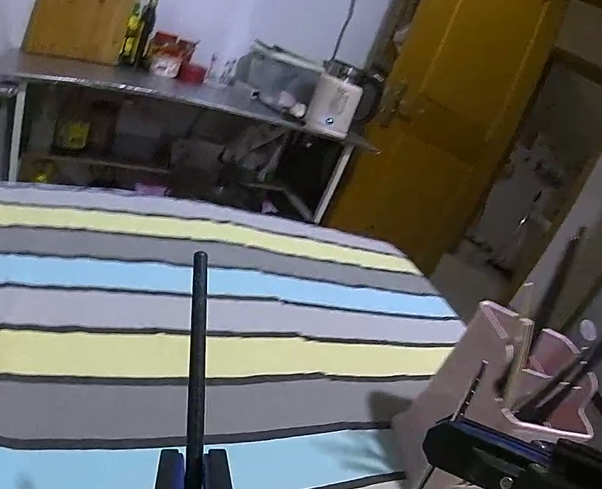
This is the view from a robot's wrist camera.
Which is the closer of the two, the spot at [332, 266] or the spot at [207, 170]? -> The spot at [332, 266]
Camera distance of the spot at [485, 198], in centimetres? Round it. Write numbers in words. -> Three hundred forty-eight centimetres
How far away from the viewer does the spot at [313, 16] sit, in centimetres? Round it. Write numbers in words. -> One hundred fifty-nine centimetres
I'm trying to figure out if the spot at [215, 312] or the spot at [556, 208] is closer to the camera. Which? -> The spot at [215, 312]
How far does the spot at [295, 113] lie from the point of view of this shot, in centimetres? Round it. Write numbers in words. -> One hundred forty centimetres
